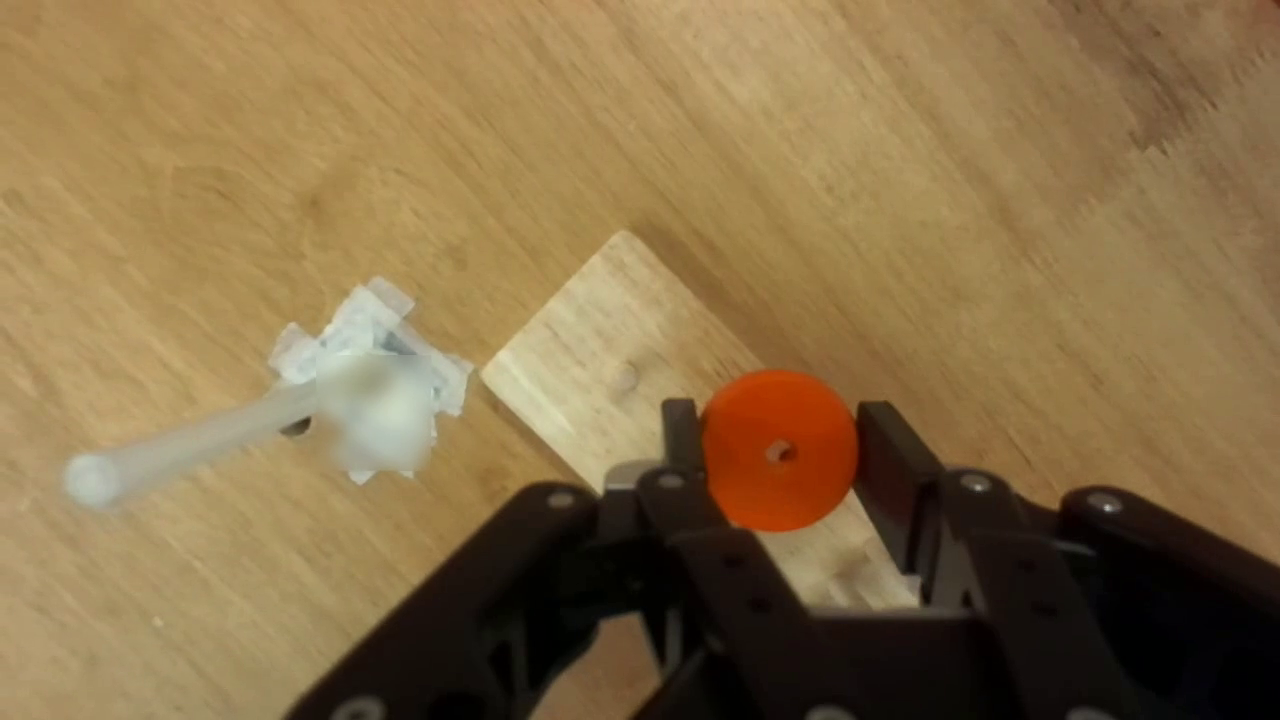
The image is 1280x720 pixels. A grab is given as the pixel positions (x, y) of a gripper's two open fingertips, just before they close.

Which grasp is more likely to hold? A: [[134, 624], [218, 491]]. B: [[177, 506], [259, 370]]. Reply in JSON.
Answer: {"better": "B", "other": "finger_hits_object"}

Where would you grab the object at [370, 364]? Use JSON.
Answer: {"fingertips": [[158, 368], [302, 476]]}

